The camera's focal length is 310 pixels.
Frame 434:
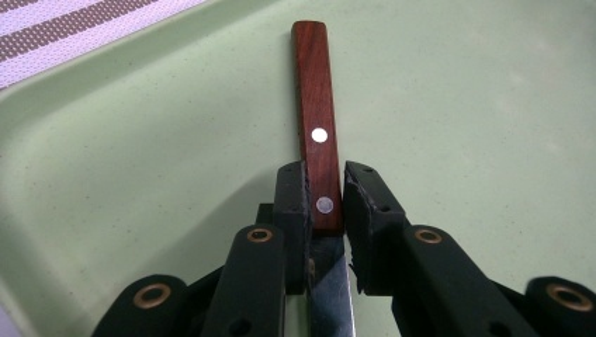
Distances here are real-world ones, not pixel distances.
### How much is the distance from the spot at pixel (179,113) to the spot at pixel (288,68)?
5.3 cm.

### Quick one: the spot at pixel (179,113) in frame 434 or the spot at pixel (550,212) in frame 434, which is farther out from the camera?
The spot at pixel (550,212) in frame 434.

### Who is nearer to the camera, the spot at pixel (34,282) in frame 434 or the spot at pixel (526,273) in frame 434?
The spot at pixel (34,282) in frame 434.

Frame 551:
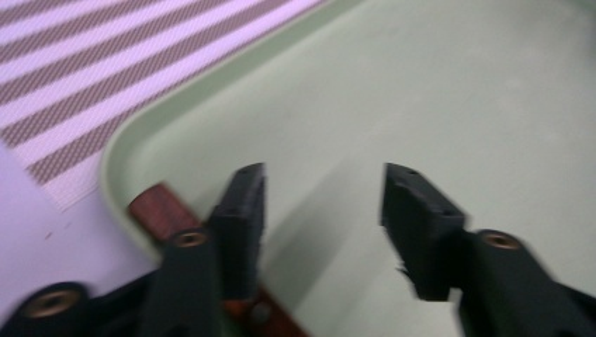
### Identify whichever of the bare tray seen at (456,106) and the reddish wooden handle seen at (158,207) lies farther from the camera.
The bare tray.

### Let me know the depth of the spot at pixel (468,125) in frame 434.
15.2 cm.

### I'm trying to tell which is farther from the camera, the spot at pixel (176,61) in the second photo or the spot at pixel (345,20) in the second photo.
The spot at pixel (345,20) in the second photo.

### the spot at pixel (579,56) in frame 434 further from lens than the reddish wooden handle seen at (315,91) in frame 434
Yes.

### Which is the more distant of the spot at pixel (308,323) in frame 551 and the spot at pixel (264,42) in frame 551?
The spot at pixel (264,42) in frame 551.

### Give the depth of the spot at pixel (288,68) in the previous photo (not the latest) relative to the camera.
14.1 cm.

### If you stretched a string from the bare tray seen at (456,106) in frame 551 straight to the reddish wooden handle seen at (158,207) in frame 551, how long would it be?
17.3 cm.

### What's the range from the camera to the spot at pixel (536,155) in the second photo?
17.9 cm.

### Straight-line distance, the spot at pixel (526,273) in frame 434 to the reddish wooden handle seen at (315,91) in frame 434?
11.4 cm.

